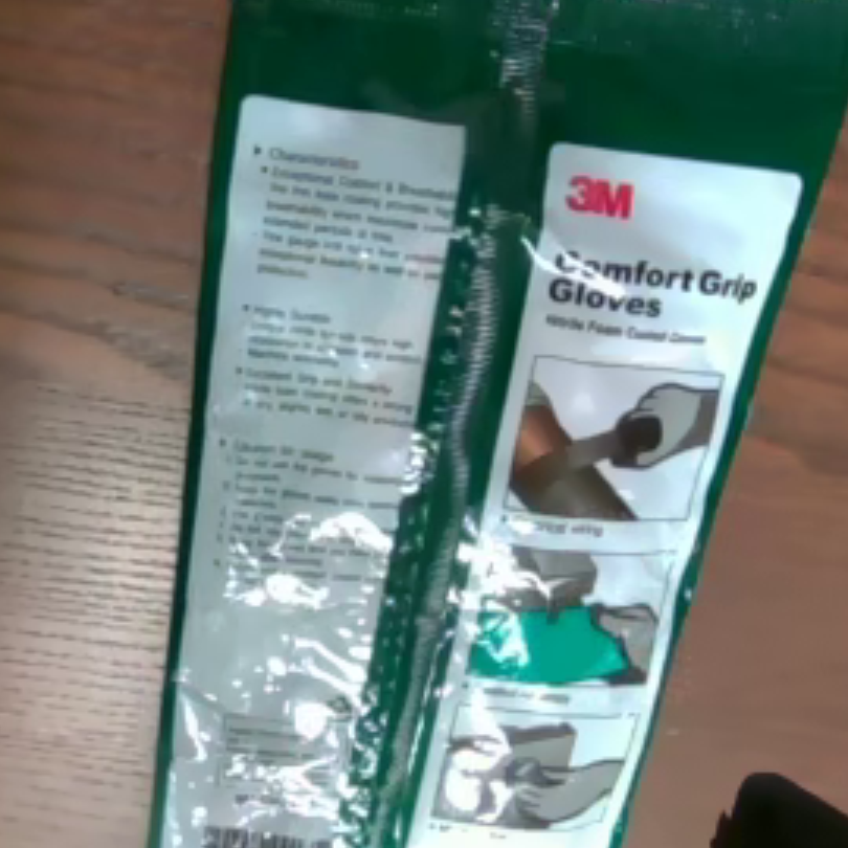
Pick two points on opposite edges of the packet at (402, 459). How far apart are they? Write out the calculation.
Physical size ≈ 13.3 cm
Edges: (193, 435), (717, 497)
Apparent size = sqrt((717 - 193)^2 + (497 - 435)^2) = 528 px
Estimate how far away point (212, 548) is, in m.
0.261
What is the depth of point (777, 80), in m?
0.227
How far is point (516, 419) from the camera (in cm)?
24.4
